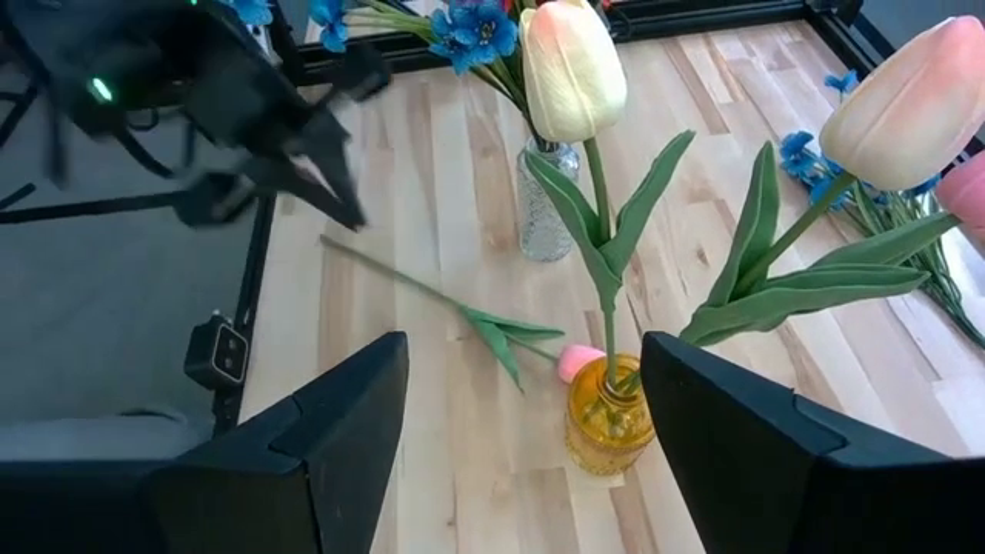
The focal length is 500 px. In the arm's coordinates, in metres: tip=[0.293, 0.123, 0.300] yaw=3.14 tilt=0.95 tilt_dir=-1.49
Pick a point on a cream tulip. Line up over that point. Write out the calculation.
Cream tulip: at (573, 68)
Spot straight below the gripper: (551, 532)
Offset right in the picture ≈ 0.017 m
Offset up in the picture ≈ 0.094 m
Picture right, in the arm's axes = (cos(yaw), sin(yaw)) = (cos(3.14), sin(3.14)) = (-1.000, 0.002)
Picture up, in the arm's axes = (-sin(yaw), cos(yaw)) = (-0.002, -1.000)
Move = offset right * picture right + offset up * picture up = 0.017 * (-1.000, 0.002) + 0.094 * (-0.002, -1.000) = (-0.017, -0.094) m
New position = tip + move = (0.293, 0.123) + (-0.017, -0.094) = (0.276, 0.029) m
Length of the move = sqrt((-0.017)^2 + (-0.094)^2) = 0.096 m
Already lined up (within 0.02 m)? 0.096 >= 0.02, so no
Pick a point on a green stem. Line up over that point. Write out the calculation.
Green stem: at (791, 237)
Spot straight below the gripper: (551, 532)
Offset right in the picture ≈ 0.096 m
Offset up in the picture ≈ 0.068 m
Picture right, in the arm's axes = (cos(yaw), sin(yaw)) = (cos(3.14), sin(3.14)) = (-1.000, 0.002)
Picture up, in the arm's axes = (-sin(yaw), cos(yaw)) = (-0.002, -1.000)
Move = offset right * picture right + offset up * picture up = 0.096 * (-1.000, 0.002) + 0.068 * (-0.002, -1.000) = (-0.096, -0.068) m
New position = tip + move = (0.293, 0.123) + (-0.096, -0.068) = (0.197, 0.055) m
Length of the move = sqrt((-0.096)^2 + (-0.068)^2) = 0.118 m
Already lined up (within 0.02 m)? 0.118 >= 0.02, so no
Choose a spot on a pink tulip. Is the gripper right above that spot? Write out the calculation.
Pink tulip: at (904, 123)
Spot straight below the gripper: (551, 532)
Offset right in the picture ≈ 0.100 m
Offset up in the picture ≈ 0.059 m
Picture right, in the arm's axes = (cos(yaw), sin(yaw)) = (cos(3.14), sin(3.14)) = (-1.000, 0.002)
Picture up, in the arm's axes = (-sin(yaw), cos(yaw)) = (-0.002, -1.000)
Move = offset right * picture right + offset up * picture up = 0.100 * (-1.000, 0.002) + 0.059 * (-0.002, -1.000) = (-0.100, -0.059) m
New position = tip + move = (0.293, 0.123) + (-0.100, -0.059) = (0.193, 0.064) m
Length of the move = sqrt((-0.100)^2 + (-0.059)^2) = 0.116 m
Lined up (within 0.02 m)? 0.116 >= 0.02, so no
